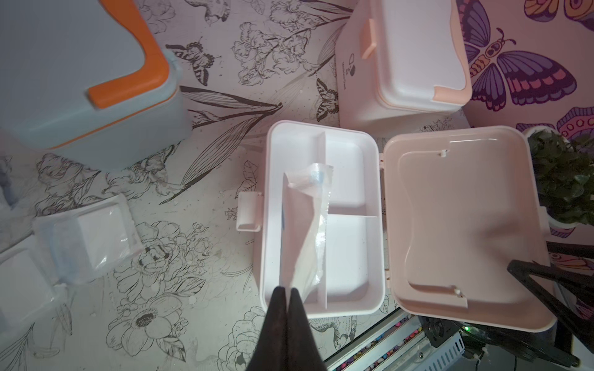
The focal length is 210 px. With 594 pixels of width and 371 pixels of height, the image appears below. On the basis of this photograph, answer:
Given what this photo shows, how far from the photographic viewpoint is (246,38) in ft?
1.36

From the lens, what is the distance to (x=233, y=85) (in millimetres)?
392

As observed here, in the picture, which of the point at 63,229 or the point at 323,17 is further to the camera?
the point at 323,17

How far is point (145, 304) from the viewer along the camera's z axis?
0.30m

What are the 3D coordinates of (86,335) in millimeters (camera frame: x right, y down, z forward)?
(-272, 195, 280)

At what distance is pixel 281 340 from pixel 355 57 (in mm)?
413

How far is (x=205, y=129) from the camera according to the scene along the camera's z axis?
0.37 meters

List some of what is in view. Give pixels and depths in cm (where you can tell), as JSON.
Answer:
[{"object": "open dusty pink kit", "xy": [320, 130], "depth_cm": 27.7}, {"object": "gauze packet", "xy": [304, 224]}, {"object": "table", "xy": [208, 192], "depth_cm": 35.1}]

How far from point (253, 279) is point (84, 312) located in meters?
0.23

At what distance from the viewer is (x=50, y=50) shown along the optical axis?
0.19 metres

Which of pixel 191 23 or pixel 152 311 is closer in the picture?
pixel 152 311

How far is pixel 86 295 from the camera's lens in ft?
0.95

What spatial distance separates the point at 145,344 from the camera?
0.961 feet

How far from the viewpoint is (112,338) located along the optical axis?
285 mm

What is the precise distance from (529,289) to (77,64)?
0.50 meters

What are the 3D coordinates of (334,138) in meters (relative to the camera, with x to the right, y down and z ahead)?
(0.066, -0.057, 0.290)

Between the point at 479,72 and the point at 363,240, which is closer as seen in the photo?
the point at 363,240

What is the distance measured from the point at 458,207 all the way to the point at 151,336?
0.46 metres
